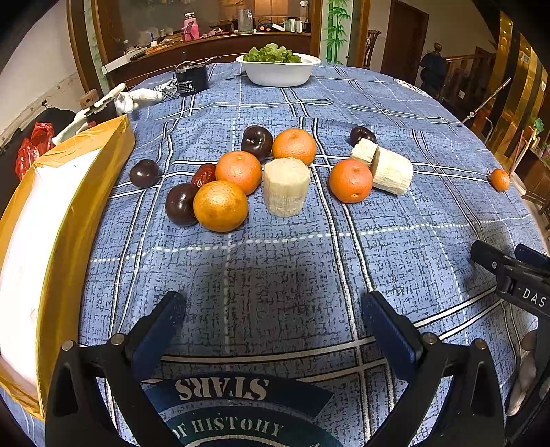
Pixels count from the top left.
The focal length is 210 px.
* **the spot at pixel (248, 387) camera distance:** 85 mm
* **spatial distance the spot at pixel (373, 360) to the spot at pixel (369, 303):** 34 mm
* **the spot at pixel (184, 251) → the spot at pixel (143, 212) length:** 61 mm
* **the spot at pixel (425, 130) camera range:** 238 mm
